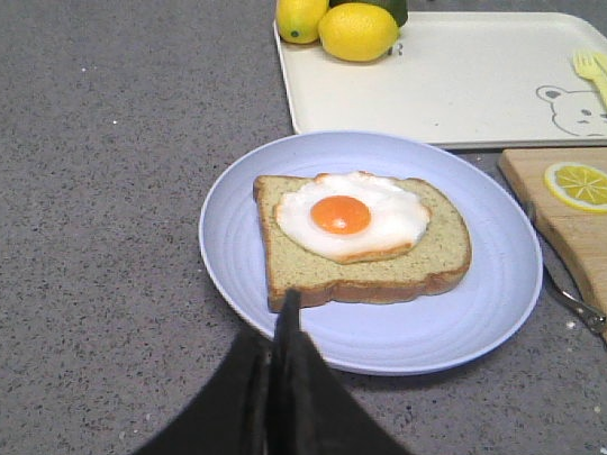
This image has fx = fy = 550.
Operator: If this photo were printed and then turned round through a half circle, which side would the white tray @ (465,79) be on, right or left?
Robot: left
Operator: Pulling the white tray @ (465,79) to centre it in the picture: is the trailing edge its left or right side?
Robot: right
